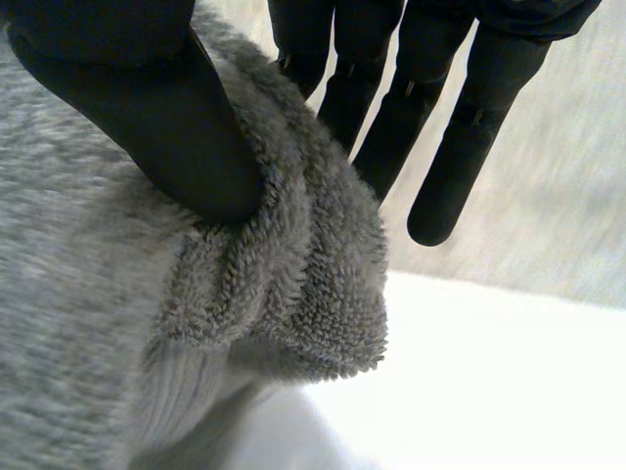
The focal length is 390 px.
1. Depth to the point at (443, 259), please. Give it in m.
0.605 m.
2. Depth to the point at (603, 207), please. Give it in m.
0.527 m.
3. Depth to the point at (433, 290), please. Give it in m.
0.544 m.
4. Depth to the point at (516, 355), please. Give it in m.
0.375 m.
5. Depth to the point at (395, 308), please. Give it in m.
0.465 m.
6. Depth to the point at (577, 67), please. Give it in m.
0.505 m.
